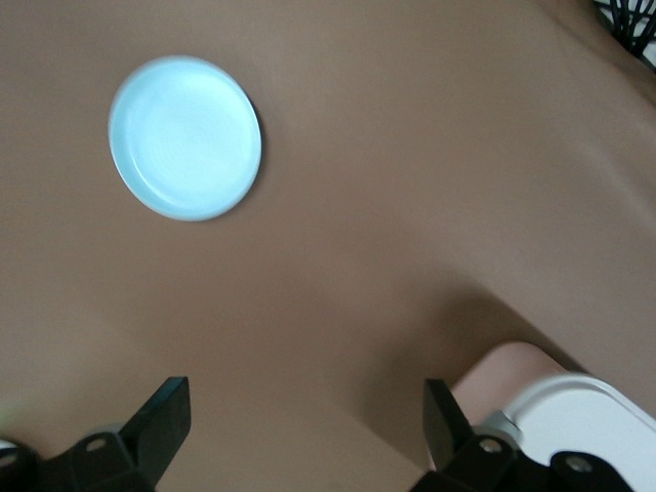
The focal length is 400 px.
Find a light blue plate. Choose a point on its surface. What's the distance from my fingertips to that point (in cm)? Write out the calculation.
Where the fingertips would meet: at (306, 400), depth ≈ 16.4 cm
Light blue plate: at (186, 138), depth ≈ 48.7 cm
Ahead = object depth − fingertip depth = 48.7 − 16.4 = 32.3 cm
Right of the fingertips ≈ -16.9 cm
Down from the fingertips ≈ -20.0 cm
Straight-line distance = √(ahead² + right² + down²) = √(32.3² + (-16.9)² + (-20.0)²) = 41.6 cm
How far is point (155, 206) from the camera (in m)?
0.496
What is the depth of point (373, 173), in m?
0.489
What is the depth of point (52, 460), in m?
0.106
